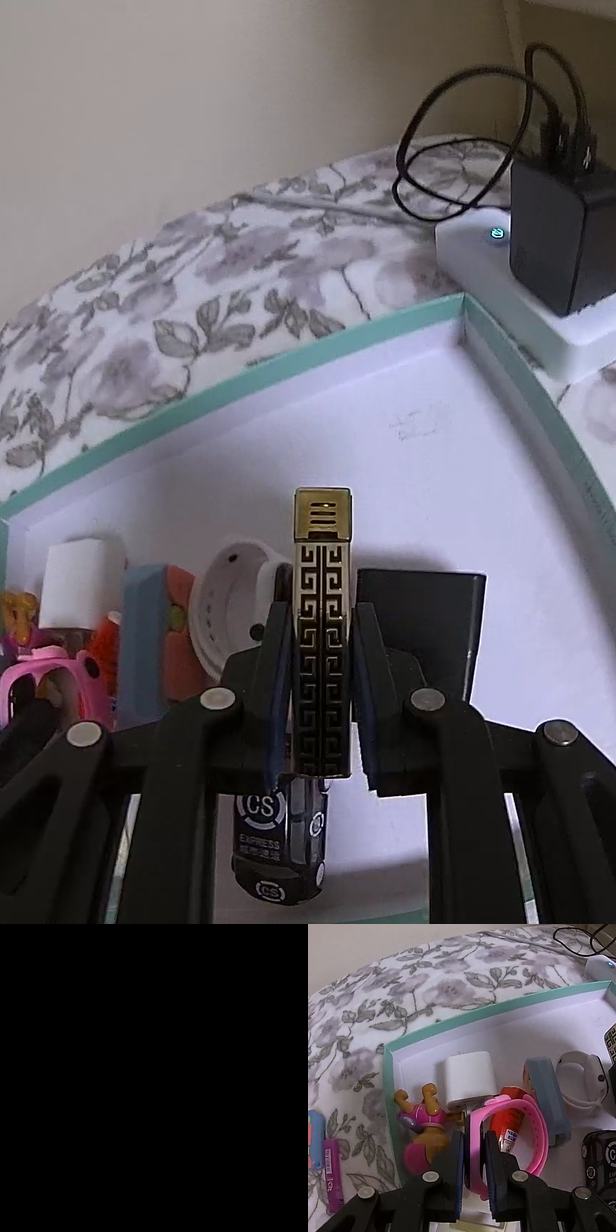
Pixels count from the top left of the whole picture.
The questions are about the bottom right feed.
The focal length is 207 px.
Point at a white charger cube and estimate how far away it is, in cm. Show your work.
Location: (469, 1076)
Edge pixels: (444, 1083), (493, 1073)
Apparent size = √((493 - 444)² + (1083 - 1073)²) = 50 px
Physical size ≈ 4.0 cm
Depth = focal length × physical size / apparent size = 207 × 4.0 / 50 = 16.6 cm
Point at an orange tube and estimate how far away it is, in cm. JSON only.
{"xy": [507, 1119], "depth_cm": 14.5}
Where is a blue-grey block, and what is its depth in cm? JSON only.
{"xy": [546, 1095], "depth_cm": 13.6}
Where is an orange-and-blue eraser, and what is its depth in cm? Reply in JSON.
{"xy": [311, 1144], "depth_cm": 16.6}
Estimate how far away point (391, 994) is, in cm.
28.5
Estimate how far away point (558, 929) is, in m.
0.339
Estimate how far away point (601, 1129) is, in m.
0.153
